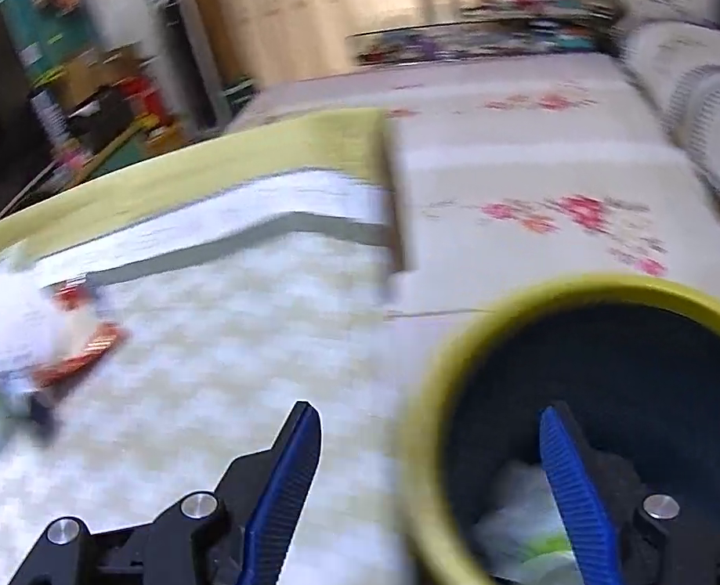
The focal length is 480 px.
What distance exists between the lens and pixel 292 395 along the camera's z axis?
0.721 ft

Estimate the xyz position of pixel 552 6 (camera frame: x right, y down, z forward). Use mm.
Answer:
(912, -1444, 1964)

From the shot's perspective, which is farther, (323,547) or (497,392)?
(497,392)

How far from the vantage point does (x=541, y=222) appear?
1.078 m

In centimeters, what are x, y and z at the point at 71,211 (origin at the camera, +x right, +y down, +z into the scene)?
(-29.8, -8.1, 42.6)

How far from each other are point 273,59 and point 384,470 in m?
2.929

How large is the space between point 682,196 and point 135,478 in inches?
50.87

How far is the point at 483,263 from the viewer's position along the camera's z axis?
1.019 m

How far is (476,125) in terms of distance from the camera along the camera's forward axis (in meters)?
1.527

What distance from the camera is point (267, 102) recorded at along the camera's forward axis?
2315 mm

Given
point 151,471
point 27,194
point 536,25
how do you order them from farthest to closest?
1. point 536,25
2. point 27,194
3. point 151,471

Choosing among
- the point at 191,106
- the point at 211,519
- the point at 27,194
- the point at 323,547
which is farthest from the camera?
the point at 191,106

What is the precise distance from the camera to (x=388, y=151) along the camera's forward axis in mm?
424

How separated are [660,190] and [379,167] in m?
1.033

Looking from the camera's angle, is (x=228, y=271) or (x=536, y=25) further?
(x=536, y=25)

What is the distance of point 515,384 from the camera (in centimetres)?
30.4

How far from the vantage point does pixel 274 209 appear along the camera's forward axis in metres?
0.324

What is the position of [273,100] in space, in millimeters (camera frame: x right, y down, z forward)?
(-464, -975, 2317)

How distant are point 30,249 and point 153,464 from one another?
0.349 metres

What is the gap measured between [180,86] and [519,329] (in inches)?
99.58

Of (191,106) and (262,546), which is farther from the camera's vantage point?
(191,106)

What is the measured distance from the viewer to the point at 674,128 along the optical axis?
1170 millimetres

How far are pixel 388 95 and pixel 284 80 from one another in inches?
43.59
